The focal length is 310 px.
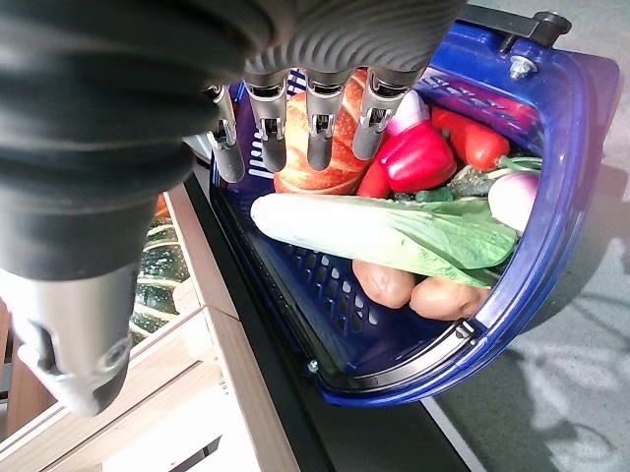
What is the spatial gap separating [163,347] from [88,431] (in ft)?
0.526

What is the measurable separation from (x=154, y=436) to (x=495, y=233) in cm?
50.0

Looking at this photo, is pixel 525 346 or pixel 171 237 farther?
pixel 525 346

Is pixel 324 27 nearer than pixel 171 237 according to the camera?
Yes

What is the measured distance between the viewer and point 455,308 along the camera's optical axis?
354 millimetres

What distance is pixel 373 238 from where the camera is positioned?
1.210ft

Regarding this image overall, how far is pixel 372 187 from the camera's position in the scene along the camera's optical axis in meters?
0.428

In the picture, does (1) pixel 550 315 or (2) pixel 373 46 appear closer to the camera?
(2) pixel 373 46

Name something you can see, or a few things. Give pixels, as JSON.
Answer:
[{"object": "dark green striped squash", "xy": [158, 276]}]

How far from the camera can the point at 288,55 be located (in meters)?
0.073

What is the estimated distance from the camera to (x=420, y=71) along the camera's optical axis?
0.331ft

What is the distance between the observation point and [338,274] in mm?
436

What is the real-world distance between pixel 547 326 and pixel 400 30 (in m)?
0.644

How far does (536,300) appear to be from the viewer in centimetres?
22.8

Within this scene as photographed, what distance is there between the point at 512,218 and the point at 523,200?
2.1cm

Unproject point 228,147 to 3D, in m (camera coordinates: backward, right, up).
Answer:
(-0.147, -0.033, 0.049)

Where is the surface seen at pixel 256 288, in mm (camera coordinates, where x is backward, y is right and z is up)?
(-382, -53, -46)

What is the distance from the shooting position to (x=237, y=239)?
443 millimetres
